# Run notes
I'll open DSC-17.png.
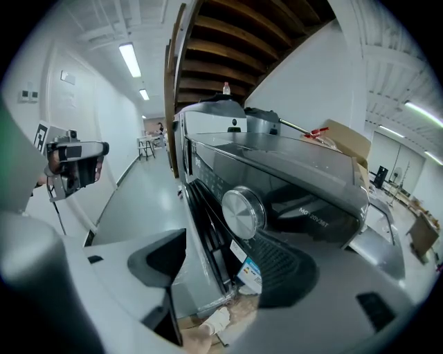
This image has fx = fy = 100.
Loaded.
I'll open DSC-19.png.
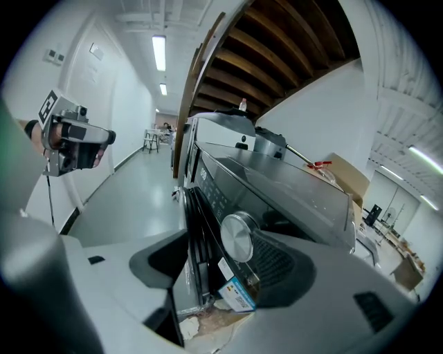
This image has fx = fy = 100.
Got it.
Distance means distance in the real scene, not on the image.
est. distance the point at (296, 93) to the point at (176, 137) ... 197.2 centimeters.
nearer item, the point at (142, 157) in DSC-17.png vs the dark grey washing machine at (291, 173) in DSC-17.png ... The dark grey washing machine at (291, 173) in DSC-17.png.
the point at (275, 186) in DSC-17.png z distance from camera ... 9.2 centimeters.
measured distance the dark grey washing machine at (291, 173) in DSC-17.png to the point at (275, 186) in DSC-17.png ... 1.9 centimeters.
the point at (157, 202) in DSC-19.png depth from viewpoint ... 119.1 centimeters.
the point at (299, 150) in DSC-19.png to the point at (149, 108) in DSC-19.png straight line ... 458.3 centimeters.
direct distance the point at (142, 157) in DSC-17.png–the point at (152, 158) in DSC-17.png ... 56.0 centimeters.
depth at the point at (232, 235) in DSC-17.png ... 17.6 centimeters.
